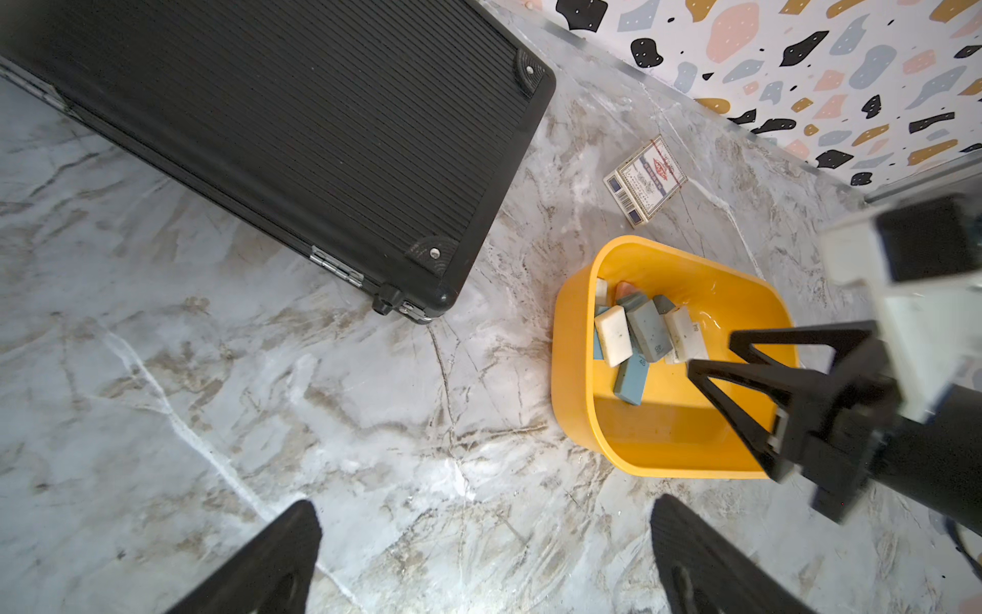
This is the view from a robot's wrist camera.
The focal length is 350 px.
[request] What's the fingertip-to-target distance if the target is the black case @ <349, 120>?
A) 20 centimeters
B) 44 centimeters
[reply] A)
[request] Please report the left/right offset of the grey eraser @ <649, 331> from the gripper.
A) left 14 centimeters
B) right 14 centimeters
[reply] B)
[request] Measured only along the gripper's pointing direction, how far away from the fingertips is the grey eraser @ <649, 331>?
A) 19 centimeters
B) 32 centimeters
[reply] A)
[request] Does the shallow yellow plastic storage box @ <663, 438> lie on the left-hand or right-hand side of the gripper?
A) right
B) left
[reply] A)
[request] How far ahead of your fingertips is the shallow yellow plastic storage box @ <663, 438>, counting only the way the gripper faces?
A) 75 centimeters
B) 18 centimeters
C) 9 centimeters
D) 37 centimeters
[reply] B)
